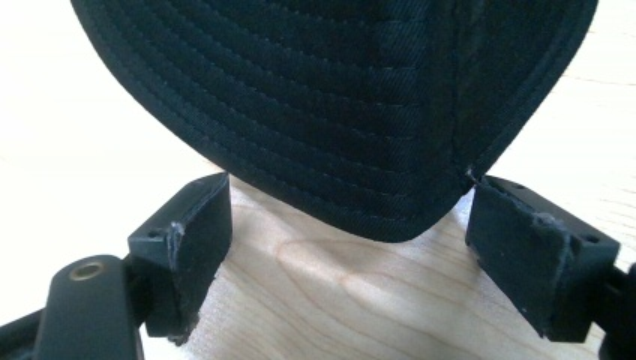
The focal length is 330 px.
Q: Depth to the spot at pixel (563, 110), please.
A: It's 130 millimetres away.
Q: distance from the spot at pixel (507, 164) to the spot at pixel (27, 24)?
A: Roughly 213 millimetres in a straight line.
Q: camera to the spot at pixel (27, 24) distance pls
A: 146 millimetres or so.
